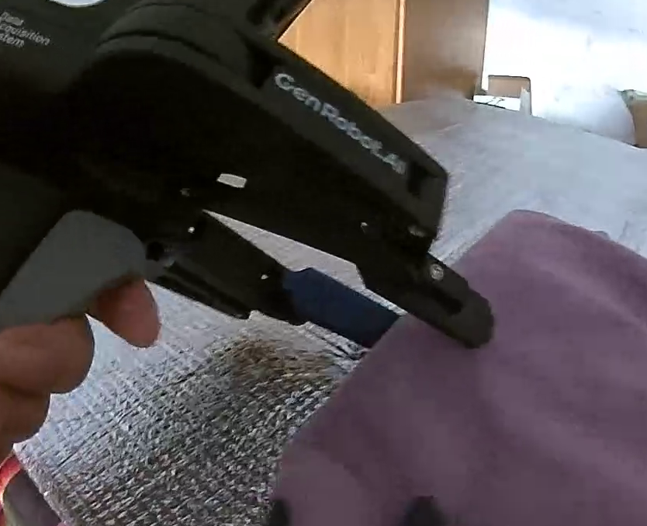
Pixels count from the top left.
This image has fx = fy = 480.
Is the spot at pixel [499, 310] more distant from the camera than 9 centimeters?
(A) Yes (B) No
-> A
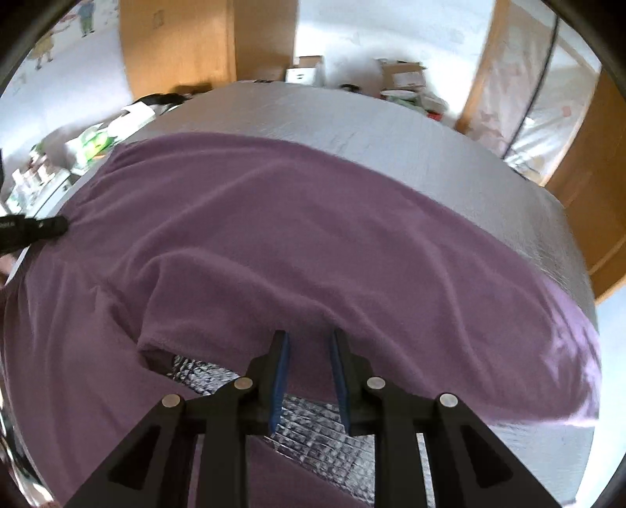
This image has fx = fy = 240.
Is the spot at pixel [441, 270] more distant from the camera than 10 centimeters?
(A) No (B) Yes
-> B
